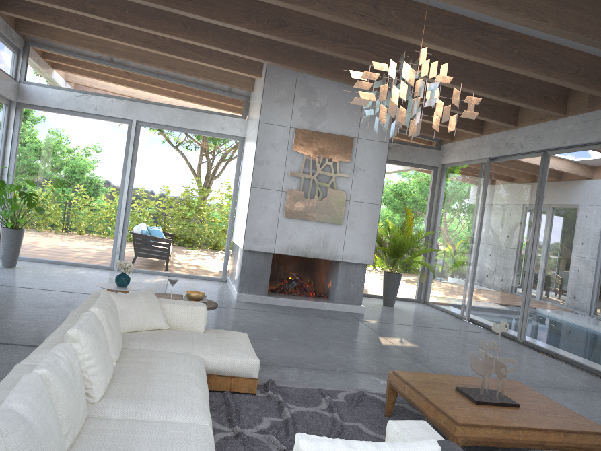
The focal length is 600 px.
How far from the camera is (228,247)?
35.9ft

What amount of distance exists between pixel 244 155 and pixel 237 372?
6610 millimetres

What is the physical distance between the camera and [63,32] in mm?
9778

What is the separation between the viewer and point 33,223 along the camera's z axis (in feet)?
33.9

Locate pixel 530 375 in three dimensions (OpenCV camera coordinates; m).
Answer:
(2.47, 1.61, 6.41)

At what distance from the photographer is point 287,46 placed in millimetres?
8288

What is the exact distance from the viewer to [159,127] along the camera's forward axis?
1064 centimetres

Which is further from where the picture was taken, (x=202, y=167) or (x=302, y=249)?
(x=202, y=167)

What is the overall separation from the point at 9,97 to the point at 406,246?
23.0 feet

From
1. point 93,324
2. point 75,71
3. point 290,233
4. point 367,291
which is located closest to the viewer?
point 93,324

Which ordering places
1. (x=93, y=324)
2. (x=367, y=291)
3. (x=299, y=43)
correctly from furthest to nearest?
(x=367, y=291) > (x=299, y=43) > (x=93, y=324)

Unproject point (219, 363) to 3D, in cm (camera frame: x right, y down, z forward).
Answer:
(-59, 100, 435)

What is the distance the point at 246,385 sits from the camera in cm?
441

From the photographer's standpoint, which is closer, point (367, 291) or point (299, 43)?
point (299, 43)

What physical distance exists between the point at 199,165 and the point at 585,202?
6.42m

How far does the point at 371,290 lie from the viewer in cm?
1155

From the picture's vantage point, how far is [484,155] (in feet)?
32.5

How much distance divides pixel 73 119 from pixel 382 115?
8.30 meters

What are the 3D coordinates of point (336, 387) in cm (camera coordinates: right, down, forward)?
(30, 135, 496)

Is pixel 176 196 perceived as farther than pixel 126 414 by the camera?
Yes

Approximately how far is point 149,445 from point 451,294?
28.6ft

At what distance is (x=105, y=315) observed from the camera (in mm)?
3627

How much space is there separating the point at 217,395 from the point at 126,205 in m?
6.93
